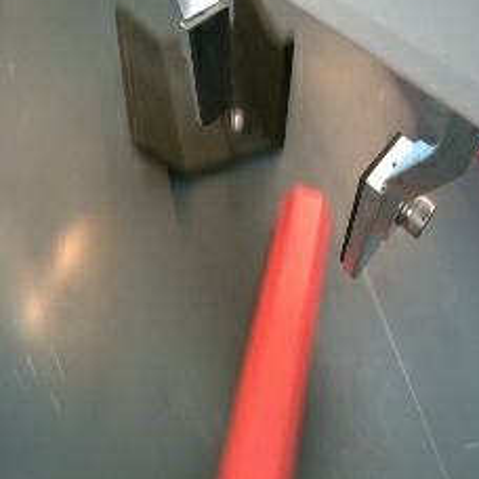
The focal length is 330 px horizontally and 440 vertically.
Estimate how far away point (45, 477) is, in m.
0.167
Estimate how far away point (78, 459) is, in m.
0.171
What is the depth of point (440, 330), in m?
0.205
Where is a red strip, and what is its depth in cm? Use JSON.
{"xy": [261, 450], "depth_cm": 15.0}
